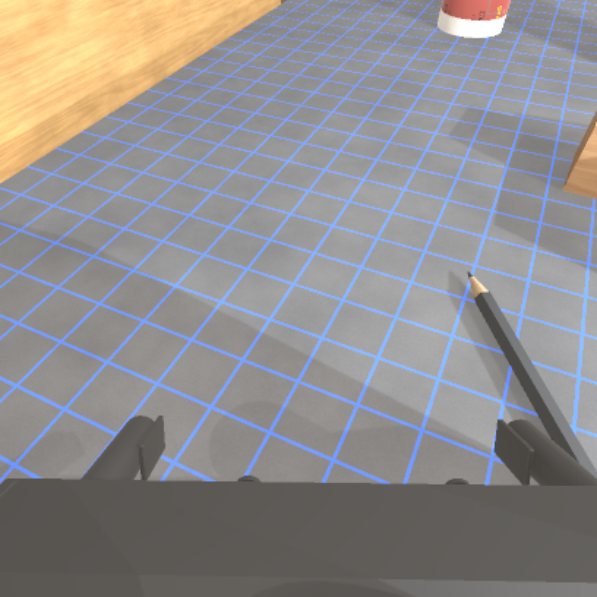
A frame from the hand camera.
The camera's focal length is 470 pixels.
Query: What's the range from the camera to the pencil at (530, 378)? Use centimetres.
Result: 19.4 centimetres.
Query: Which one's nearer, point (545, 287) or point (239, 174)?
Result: Point (545, 287).
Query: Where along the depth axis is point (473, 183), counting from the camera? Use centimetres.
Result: 31.2 centimetres.
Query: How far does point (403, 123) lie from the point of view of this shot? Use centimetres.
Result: 36.9 centimetres.
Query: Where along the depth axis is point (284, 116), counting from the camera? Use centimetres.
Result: 37.6 centimetres.
